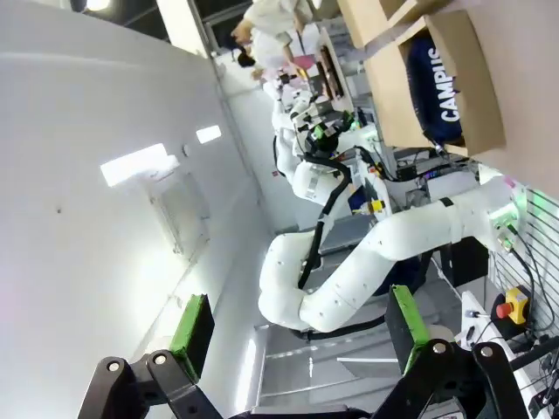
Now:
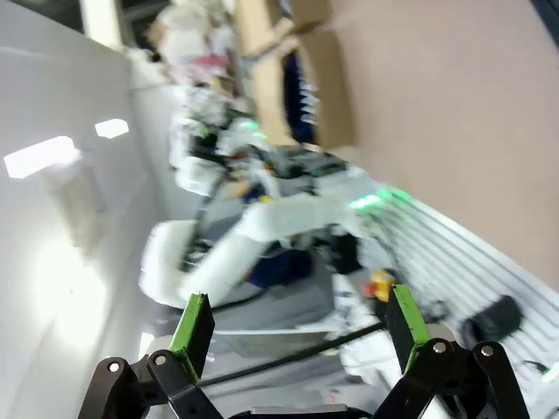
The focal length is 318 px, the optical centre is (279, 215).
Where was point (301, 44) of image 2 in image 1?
[431, 24]
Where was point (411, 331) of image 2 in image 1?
on the gripper
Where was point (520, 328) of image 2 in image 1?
out of view
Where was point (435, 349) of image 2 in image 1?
on the gripper
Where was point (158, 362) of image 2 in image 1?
on the gripper
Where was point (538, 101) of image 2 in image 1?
out of view
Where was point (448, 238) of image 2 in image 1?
out of view
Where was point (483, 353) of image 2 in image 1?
on the gripper
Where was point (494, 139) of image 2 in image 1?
out of view
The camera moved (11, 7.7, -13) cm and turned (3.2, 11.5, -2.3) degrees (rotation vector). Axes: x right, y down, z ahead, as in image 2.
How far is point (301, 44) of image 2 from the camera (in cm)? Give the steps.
Same point in image 1: (431, 24)
Lens distortion: too large to triangulate
Depth by eye: about 54.1 cm
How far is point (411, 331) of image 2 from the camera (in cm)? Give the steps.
Same point in image 1: it moves with the camera, so can't triangulate
Depth by eye: about 10.1 cm
